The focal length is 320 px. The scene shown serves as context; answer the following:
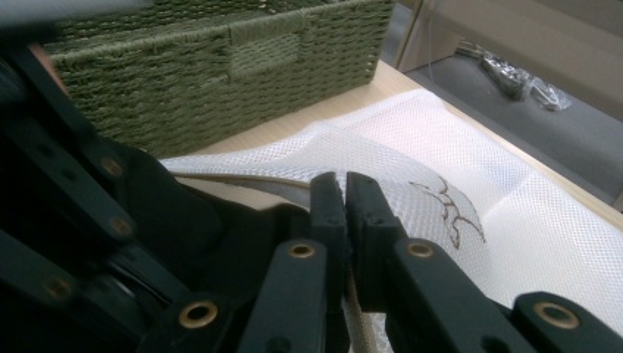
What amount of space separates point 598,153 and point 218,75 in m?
2.18

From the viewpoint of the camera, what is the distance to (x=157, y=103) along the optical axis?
0.27 meters

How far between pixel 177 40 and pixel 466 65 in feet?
7.56

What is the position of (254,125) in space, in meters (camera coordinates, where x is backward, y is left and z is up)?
(-0.363, 0.064, 0.057)

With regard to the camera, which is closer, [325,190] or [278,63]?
[325,190]

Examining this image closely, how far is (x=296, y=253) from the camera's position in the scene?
6.8 cm

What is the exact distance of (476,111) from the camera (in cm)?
180.3

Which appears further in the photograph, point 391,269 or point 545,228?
point 545,228

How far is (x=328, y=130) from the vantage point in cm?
33.4

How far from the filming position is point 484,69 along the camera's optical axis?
2.02m

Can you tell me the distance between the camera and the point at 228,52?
0.28 meters

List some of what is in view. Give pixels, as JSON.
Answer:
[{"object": "white mesh bag", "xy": [513, 227]}]

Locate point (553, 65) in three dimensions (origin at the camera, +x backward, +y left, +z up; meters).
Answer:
(-1.163, -0.889, 0.406)

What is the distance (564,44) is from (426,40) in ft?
2.34

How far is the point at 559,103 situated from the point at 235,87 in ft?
7.26

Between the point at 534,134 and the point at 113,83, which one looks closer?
the point at 113,83

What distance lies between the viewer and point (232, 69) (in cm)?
29.7

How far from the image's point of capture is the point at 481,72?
6.850 feet
